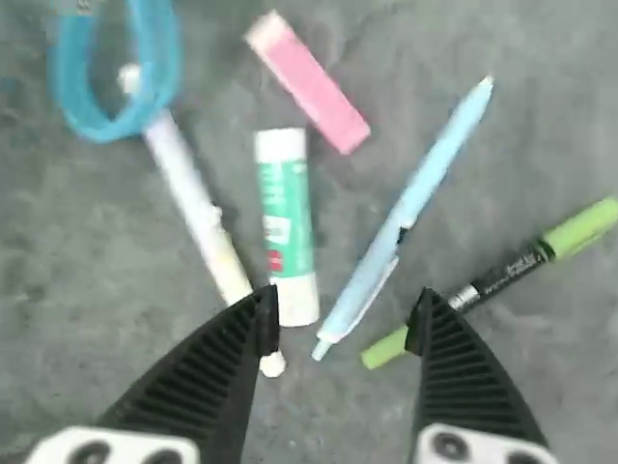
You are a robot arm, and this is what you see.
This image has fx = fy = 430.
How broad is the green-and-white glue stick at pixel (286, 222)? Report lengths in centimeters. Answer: 2
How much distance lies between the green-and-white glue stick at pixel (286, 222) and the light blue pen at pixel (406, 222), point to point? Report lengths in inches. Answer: 2
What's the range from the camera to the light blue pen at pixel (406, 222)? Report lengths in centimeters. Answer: 20
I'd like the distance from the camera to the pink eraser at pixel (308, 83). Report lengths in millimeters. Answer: 182
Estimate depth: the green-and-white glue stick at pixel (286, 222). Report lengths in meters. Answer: 0.18
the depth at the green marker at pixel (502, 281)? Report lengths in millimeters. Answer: 204
